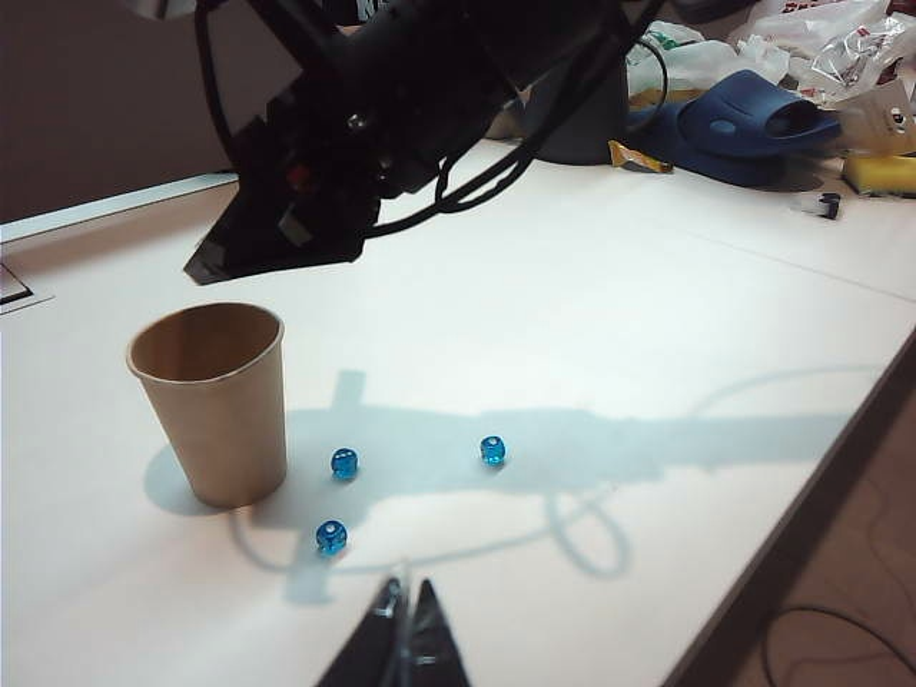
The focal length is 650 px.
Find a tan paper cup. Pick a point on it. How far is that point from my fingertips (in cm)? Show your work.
Where the fingertips would meet: at (406, 605), depth: about 9.5 cm
Tan paper cup: at (208, 365), depth: about 36.8 cm
Ahead = object depth - fingertip depth = 36.8 - 9.5 = 27.3 cm
Right of the fingertips: about -13.9 cm
Down from the fingertips: about -2.6 cm
Straight-line distance = sqrt(ahead^2 + right^2 + down^2) = sqrt(27.3^2 + (-13.9)^2 + (-2.6)^2) = 30.7 cm
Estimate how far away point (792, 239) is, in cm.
67.5
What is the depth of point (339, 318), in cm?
53.4
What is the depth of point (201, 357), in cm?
36.4
